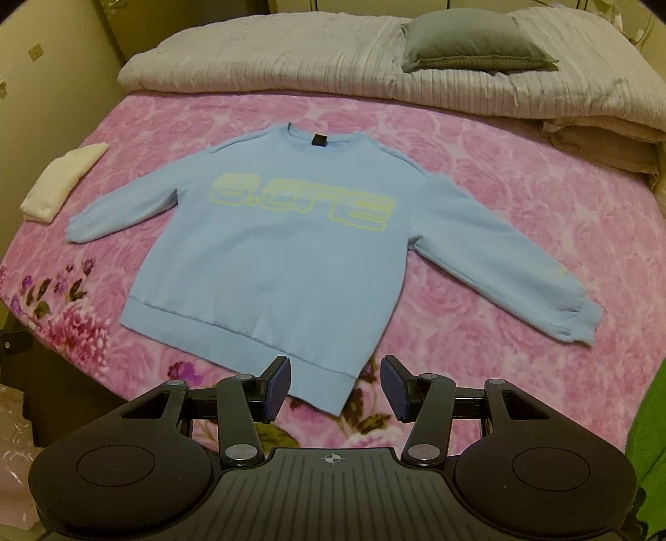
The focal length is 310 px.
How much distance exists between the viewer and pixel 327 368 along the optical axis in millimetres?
388

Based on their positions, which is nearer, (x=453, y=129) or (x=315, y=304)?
(x=315, y=304)

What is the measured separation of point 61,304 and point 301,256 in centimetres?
53.3

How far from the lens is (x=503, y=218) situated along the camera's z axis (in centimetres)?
49.4

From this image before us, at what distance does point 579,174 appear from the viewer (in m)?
0.531

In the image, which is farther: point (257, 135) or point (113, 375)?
point (257, 135)

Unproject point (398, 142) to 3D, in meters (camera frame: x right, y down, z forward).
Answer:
(0.156, -0.314, 0.595)

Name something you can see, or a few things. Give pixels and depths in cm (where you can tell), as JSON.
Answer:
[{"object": "grey pillow", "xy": [475, 45]}, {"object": "grey quilt", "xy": [333, 70], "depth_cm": 63.2}, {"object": "green cloth", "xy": [649, 436]}]

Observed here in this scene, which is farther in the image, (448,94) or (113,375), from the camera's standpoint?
(448,94)

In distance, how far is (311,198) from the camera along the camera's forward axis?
523 millimetres

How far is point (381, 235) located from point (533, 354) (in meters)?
0.300

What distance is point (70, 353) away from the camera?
0.447 meters

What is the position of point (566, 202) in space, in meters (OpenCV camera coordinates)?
(0.522, -0.191, 0.501)

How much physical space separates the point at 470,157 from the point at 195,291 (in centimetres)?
59.3

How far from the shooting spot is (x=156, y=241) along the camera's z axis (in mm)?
520

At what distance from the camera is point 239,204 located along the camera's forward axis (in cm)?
53.7

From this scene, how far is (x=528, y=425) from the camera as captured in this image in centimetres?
6.0

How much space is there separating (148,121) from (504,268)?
0.982 meters
